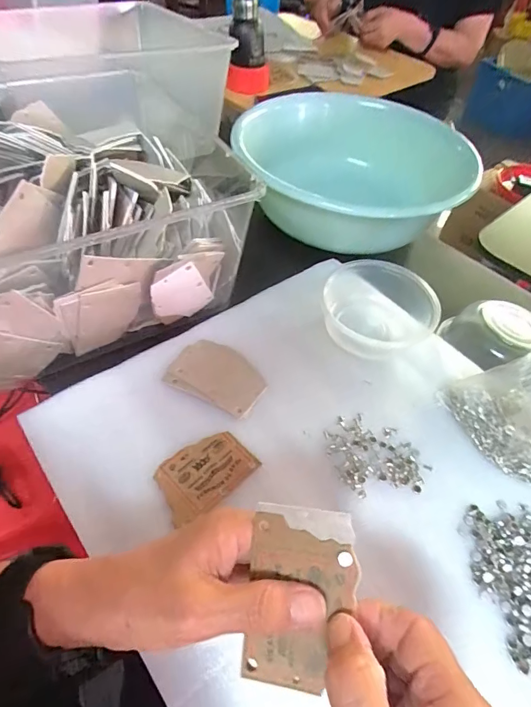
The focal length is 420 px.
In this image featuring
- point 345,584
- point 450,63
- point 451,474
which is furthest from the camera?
point 450,63

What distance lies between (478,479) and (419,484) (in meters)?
0.052

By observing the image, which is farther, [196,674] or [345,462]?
[345,462]

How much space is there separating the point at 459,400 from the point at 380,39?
1199mm

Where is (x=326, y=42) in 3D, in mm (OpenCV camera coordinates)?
(181, -926, 1237)

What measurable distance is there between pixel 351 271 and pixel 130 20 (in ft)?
2.291

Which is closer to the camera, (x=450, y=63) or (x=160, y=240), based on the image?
(x=160, y=240)

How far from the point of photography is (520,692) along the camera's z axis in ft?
0.840

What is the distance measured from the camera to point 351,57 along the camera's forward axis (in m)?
1.136

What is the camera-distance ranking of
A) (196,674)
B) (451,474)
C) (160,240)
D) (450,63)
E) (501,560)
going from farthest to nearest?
(450,63), (160,240), (451,474), (501,560), (196,674)

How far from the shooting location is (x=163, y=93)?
0.547 m

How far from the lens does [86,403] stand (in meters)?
0.361

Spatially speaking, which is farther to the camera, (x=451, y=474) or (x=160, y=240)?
(x=160, y=240)

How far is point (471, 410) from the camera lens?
0.370 metres

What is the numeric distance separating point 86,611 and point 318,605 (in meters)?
0.114

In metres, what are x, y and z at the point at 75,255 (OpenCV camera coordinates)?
(-0.164, -0.085, 0.361)

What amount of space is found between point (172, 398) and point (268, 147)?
0.407m

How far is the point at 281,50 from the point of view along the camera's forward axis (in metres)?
1.036

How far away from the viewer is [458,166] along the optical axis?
20.20 inches

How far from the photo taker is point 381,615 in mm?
208

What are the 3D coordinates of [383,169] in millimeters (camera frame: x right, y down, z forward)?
(169, -264, 597)

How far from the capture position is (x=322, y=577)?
0.705ft

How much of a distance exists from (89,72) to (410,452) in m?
0.526
